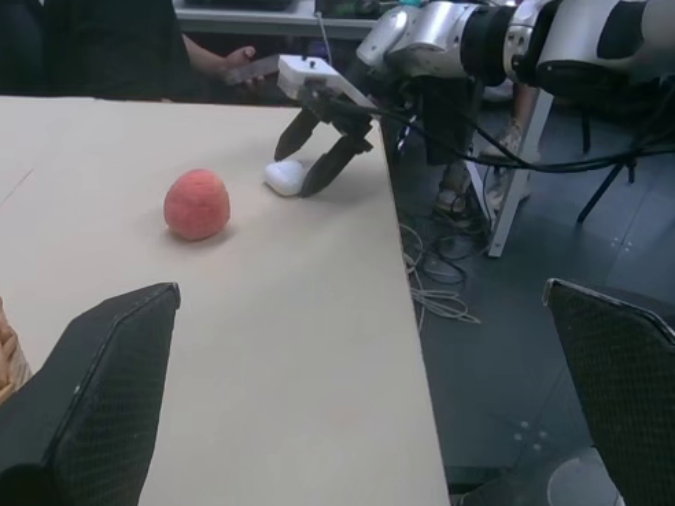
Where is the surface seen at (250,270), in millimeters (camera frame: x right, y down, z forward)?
(-70, 14, 434)

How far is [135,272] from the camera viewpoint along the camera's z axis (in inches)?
16.70

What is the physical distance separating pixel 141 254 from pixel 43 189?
0.541 feet

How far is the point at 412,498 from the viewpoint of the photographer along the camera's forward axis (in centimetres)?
28.8

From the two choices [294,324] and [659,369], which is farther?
[294,324]

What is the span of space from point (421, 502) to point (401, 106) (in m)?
0.35

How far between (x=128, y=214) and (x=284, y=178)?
0.15m

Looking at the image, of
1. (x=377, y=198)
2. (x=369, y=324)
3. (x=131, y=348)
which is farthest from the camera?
(x=377, y=198)

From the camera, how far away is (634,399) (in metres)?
0.08

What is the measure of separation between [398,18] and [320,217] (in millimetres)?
192

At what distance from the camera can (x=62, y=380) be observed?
0.06 meters

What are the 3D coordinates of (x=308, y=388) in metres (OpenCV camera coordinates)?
(-0.019, 0.086, 0.344)

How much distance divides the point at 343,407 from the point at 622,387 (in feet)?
0.87

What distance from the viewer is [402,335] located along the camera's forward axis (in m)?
0.39

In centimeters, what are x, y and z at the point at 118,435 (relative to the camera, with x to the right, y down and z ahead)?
(-2.8, 2.3, 6.7)

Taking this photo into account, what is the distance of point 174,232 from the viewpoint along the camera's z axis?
1.527 ft

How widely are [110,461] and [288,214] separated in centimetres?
44.4

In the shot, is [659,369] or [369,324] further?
[369,324]

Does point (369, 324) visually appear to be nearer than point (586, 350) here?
No

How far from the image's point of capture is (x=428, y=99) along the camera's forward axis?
50.0 cm

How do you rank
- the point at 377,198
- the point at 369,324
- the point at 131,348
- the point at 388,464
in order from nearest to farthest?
1. the point at 131,348
2. the point at 388,464
3. the point at 369,324
4. the point at 377,198

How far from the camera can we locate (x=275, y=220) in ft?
1.63

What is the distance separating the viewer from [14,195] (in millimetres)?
510
